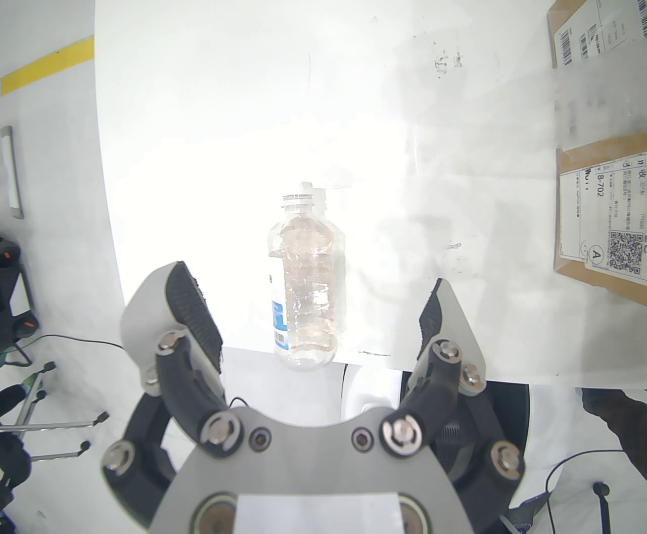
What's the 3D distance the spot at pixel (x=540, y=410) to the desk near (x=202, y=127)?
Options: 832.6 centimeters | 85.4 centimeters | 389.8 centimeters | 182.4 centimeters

85.4 centimeters

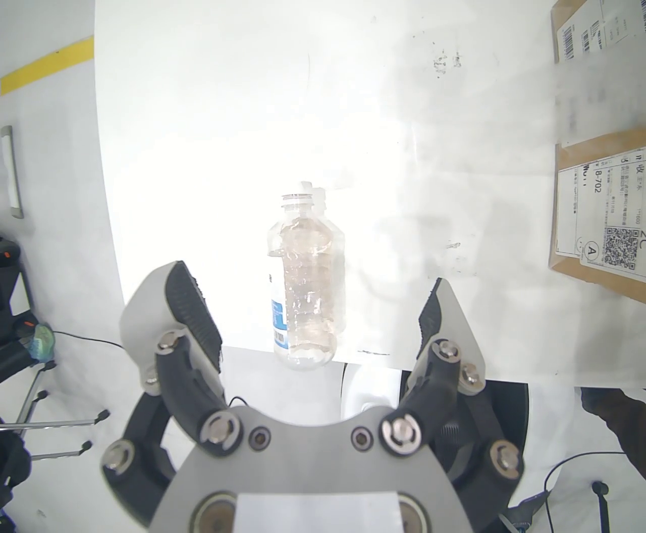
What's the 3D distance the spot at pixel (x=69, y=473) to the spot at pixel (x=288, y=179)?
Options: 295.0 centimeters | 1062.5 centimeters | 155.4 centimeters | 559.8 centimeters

295.0 centimeters

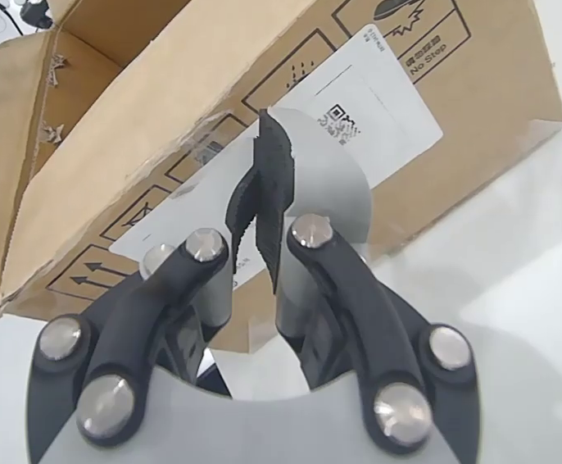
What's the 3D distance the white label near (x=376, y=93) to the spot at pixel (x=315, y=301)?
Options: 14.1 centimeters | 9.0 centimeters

9.0 centimeters

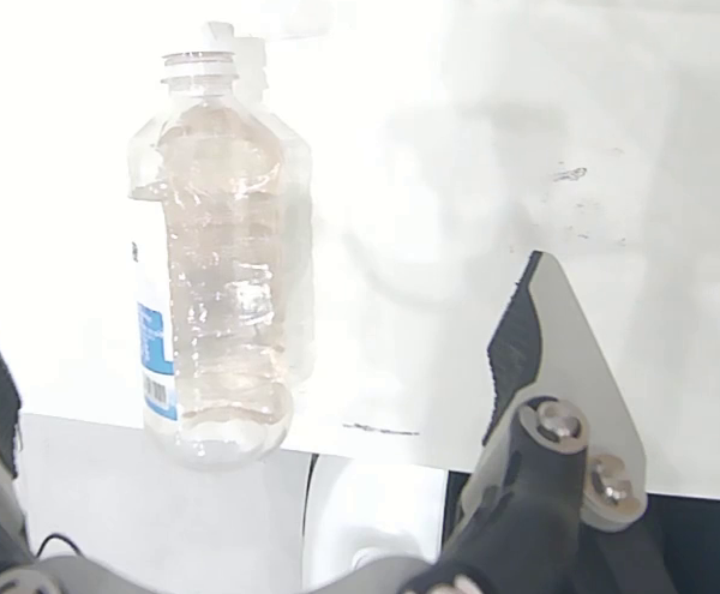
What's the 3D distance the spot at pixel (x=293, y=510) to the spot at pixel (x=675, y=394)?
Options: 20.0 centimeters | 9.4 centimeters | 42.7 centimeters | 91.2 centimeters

91.2 centimeters

